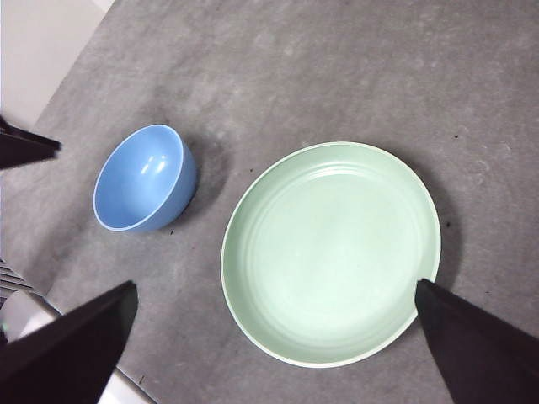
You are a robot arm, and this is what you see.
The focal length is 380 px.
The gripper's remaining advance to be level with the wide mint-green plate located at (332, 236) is 210 millimetres.
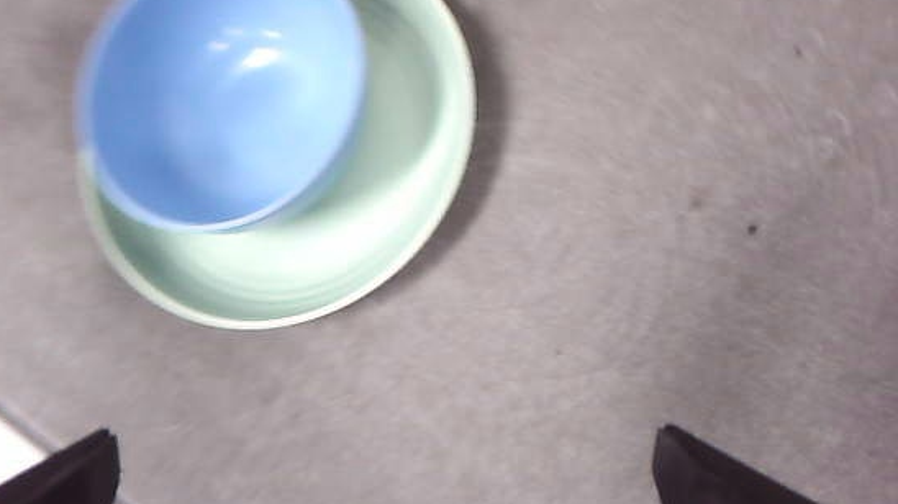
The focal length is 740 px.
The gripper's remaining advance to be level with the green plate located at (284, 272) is 232 millimetres.
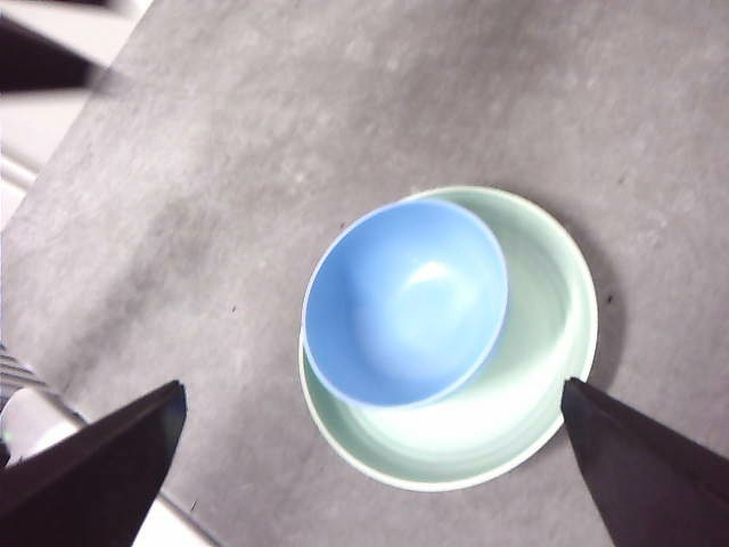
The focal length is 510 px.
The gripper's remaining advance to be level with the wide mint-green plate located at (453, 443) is 154 millimetres.
